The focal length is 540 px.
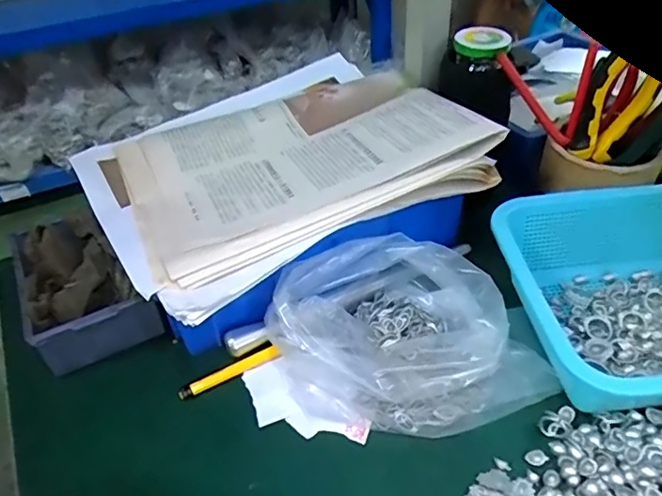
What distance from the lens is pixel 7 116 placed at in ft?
6.662

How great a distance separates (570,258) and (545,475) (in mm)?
199

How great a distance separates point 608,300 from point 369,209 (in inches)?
8.73

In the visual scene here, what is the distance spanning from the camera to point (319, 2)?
5.884 ft

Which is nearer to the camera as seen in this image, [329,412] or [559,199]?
[329,412]

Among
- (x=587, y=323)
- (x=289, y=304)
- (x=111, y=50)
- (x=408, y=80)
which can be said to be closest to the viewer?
(x=289, y=304)

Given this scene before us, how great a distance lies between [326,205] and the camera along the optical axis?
388mm

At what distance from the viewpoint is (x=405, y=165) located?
404 mm

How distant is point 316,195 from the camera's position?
0.394m

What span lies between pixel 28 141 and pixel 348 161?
2012mm

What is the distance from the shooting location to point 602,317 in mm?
435

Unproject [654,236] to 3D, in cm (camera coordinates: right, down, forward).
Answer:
(28.4, -1.0, 47.4)

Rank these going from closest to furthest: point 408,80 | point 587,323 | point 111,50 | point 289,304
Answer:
point 289,304 < point 587,323 < point 408,80 < point 111,50

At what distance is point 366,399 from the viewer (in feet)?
1.296

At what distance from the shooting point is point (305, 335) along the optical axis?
0.383 metres

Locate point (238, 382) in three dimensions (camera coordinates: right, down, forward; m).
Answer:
(-0.071, 0.103, 0.414)

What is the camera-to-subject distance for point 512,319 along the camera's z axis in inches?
17.04

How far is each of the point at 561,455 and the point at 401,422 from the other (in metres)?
0.107

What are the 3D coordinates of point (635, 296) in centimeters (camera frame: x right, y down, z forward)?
(25.4, 4.0, 45.0)

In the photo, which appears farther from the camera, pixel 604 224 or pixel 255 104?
pixel 255 104

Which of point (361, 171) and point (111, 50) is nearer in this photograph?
point (361, 171)

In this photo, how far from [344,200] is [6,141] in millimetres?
2141

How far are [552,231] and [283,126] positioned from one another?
248 mm
